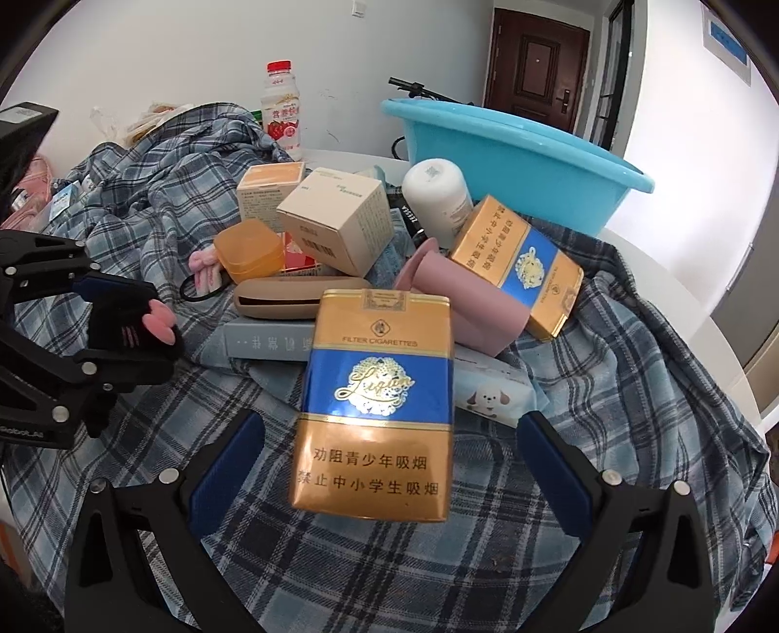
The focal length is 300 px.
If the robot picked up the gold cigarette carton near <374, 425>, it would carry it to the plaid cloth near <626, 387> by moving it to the right in the frame.
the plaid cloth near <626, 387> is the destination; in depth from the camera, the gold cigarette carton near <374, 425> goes farther
